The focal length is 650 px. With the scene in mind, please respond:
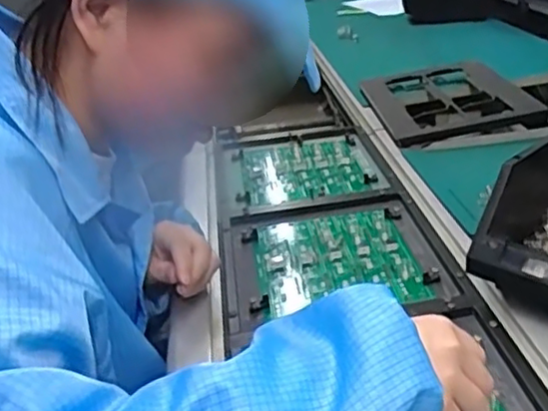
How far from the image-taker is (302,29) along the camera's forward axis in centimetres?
52.9

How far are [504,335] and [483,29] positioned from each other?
1417mm

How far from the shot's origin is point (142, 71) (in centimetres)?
51.9

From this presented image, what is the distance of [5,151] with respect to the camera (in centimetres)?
44.1

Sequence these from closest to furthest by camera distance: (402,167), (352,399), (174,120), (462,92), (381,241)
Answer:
(352,399)
(174,120)
(381,241)
(402,167)
(462,92)

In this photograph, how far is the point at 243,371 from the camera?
0.366 meters

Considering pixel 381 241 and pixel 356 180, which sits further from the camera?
pixel 356 180

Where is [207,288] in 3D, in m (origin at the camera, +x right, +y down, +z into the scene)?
(-0.062, 0.078, 0.631)

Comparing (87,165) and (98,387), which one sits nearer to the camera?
(98,387)

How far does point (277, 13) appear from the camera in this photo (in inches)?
19.92

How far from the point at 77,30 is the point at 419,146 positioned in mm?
579

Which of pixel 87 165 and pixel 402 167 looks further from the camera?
pixel 402 167

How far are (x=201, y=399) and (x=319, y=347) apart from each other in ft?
0.287

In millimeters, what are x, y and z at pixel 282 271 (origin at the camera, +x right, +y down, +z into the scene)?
(10, 69, 684)

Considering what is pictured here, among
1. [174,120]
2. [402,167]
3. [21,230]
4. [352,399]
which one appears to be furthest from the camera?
[402,167]

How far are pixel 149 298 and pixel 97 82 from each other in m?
0.245

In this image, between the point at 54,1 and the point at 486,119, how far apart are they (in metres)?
0.670

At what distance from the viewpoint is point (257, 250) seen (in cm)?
72.6

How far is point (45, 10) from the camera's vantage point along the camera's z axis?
0.516 m

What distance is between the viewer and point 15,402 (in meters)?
0.345

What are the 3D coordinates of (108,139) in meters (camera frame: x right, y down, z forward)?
(-0.141, -0.057, 0.579)

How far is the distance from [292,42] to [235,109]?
8.9cm

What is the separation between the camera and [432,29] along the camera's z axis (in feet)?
5.721
